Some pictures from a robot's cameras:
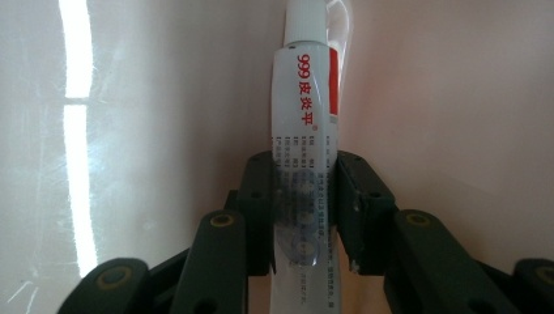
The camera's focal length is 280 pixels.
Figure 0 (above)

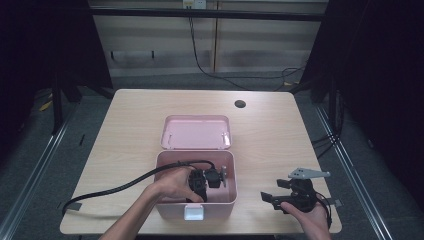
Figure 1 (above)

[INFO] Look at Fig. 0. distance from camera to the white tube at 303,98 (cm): 9
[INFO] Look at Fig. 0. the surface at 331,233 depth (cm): 10
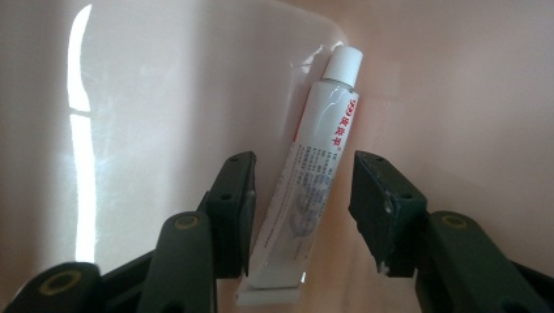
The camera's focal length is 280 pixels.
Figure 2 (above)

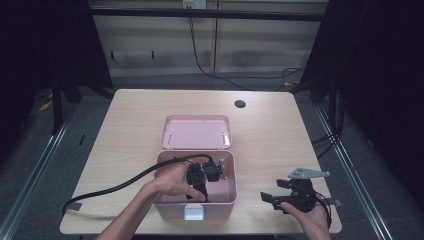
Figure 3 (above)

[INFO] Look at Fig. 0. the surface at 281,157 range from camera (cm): 9
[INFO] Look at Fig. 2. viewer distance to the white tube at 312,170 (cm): 13
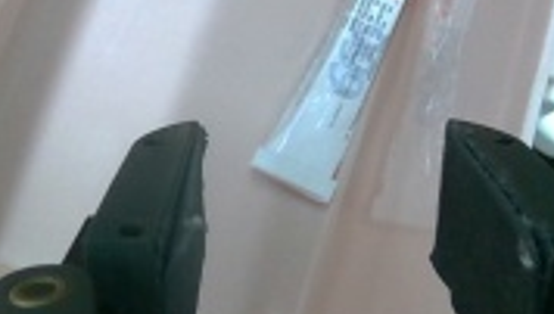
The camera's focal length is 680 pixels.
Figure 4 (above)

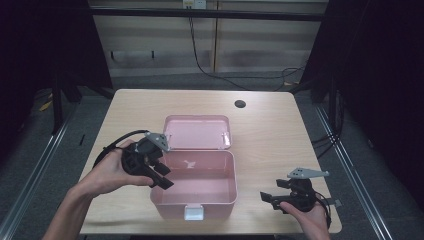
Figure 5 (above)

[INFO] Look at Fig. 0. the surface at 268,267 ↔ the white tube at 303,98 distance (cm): 5
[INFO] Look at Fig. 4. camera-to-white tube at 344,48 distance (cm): 27
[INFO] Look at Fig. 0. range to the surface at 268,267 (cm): 8
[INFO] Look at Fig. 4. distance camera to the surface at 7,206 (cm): 25
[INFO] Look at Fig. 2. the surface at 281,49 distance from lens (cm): 13
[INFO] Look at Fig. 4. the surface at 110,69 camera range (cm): 26
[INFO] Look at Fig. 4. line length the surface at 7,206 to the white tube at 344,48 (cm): 14
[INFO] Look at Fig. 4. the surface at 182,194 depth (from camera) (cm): 8
